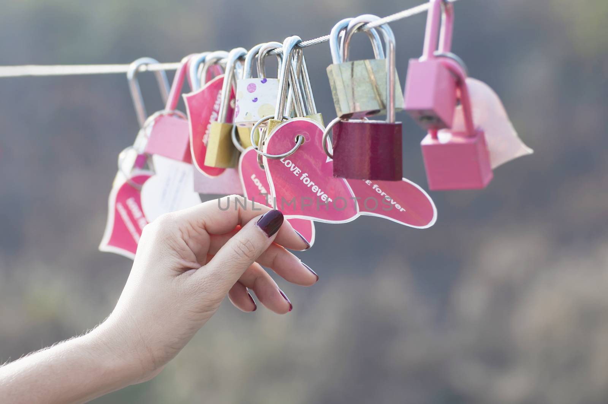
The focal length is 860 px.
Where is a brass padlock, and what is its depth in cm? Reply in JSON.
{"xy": [224, 120], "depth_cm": 58.9}
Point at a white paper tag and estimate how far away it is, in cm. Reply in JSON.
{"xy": [492, 123], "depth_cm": 45.3}
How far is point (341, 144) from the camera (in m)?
0.474
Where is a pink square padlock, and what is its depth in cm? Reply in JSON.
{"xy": [457, 148], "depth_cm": 44.4}
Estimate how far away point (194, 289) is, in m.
0.543
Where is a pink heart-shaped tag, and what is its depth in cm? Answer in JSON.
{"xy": [306, 175], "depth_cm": 52.6}
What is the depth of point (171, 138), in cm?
65.0
